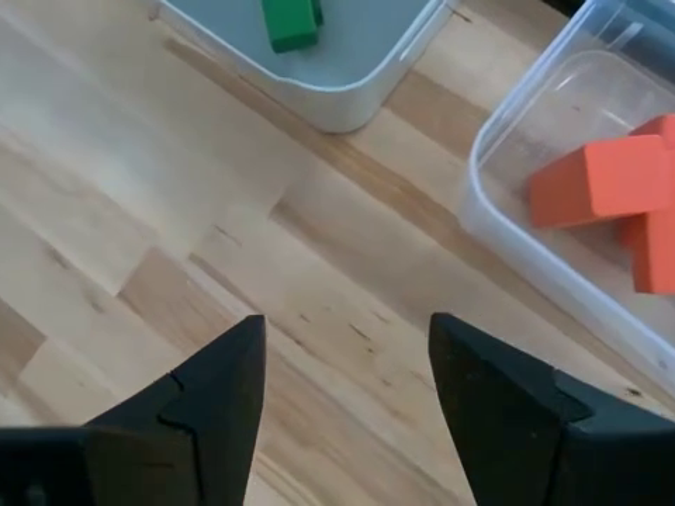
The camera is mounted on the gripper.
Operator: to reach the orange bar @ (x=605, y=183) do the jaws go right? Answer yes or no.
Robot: Yes
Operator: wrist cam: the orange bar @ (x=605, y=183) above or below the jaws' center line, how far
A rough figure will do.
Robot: 2 cm up in the tool frame.
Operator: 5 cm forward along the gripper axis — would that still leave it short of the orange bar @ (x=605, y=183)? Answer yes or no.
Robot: Yes
